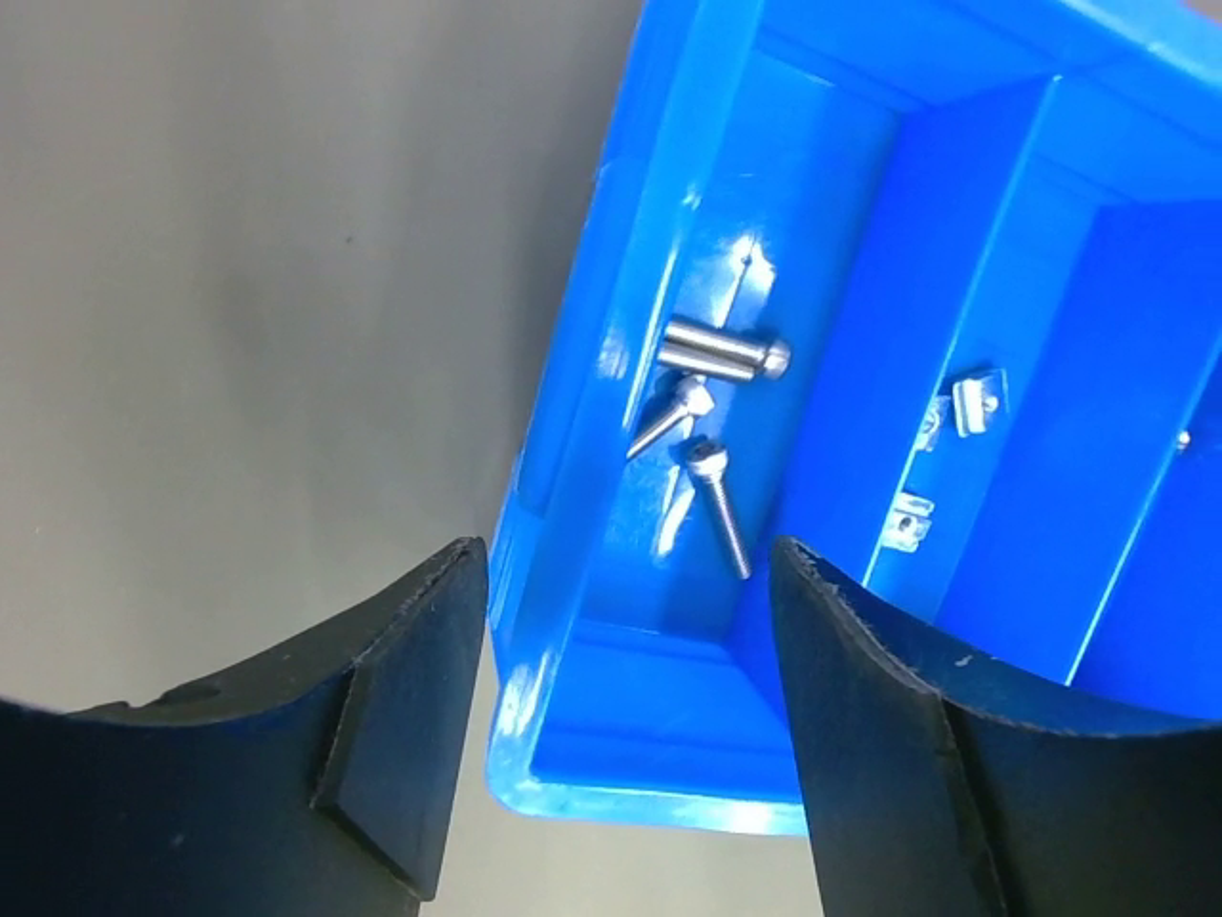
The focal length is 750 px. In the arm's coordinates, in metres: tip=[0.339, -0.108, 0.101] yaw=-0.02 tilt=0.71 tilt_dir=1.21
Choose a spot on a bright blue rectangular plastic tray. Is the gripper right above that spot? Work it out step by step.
Bright blue rectangular plastic tray: at (930, 191)
Going straight down, the gripper lands at: (554, 470)
Error right in the picture ≈ 0.101 m
Error up in the picture ≈ 0.078 m
Picture right, in the arm's axes = (cos(yaw), sin(yaw)) = (cos(-0.02), sin(-0.02)) = (1.000, -0.020)
Picture up, in the arm's axes = (-sin(yaw), cos(yaw)) = (0.020, 1.000)
Move = error right × picture right + error up × picture up = 0.101 × (1.000, -0.020) + 0.078 × (0.020, 1.000) = (0.103, 0.076) m
Goal = tip + move = (0.339, -0.108) + (0.103, 0.076) = (0.442, -0.032) m
Length of the move = √(0.103² + 0.076²) = 0.128 m
Lined up (within 0.02 m)? 0.128 ≥ 0.02, so no
